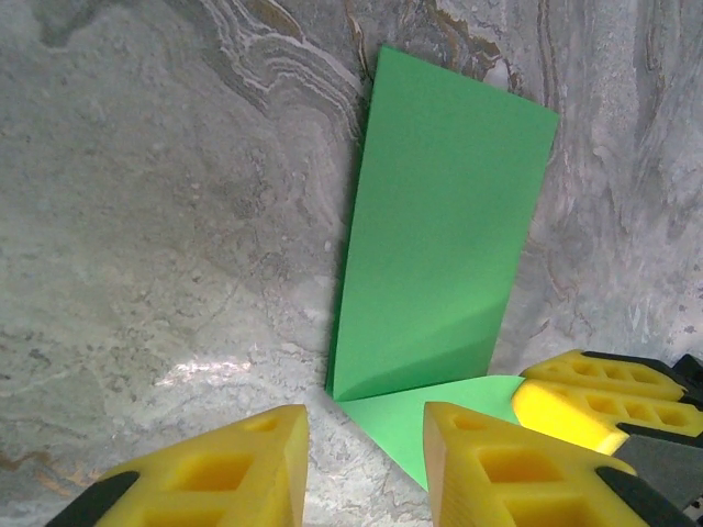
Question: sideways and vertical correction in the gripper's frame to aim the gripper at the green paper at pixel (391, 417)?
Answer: right: 1.1 cm, down: 4.7 cm

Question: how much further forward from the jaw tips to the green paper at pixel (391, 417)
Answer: about 4.9 cm

